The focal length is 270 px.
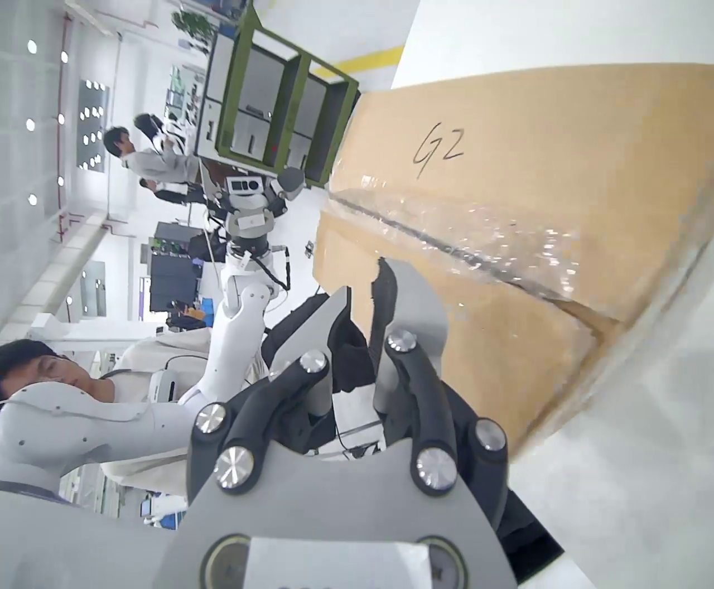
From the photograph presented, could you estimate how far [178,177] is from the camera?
2398 millimetres

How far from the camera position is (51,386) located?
34.2 centimetres

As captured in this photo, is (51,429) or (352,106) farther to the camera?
(352,106)

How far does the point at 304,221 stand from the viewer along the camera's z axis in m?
2.270

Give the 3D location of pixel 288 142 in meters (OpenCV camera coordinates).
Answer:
(-0.312, -0.814, 1.514)

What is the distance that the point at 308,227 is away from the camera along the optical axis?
2.203 metres

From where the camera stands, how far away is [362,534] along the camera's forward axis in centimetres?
5.2

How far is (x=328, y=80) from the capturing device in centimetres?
168.9

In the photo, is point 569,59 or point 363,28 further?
point 363,28

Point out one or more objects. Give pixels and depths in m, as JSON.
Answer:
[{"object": "white table", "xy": [614, 446], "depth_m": 0.219}]

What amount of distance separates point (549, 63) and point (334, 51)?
7.323 ft

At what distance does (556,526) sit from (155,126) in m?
3.662

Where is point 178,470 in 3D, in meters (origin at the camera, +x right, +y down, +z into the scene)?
(-0.428, 0.487, 0.676)

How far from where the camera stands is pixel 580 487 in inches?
9.44

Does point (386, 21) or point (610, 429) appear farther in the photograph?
point (386, 21)

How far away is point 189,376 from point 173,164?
88.06 inches

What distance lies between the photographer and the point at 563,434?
258 mm

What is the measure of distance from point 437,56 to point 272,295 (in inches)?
19.52
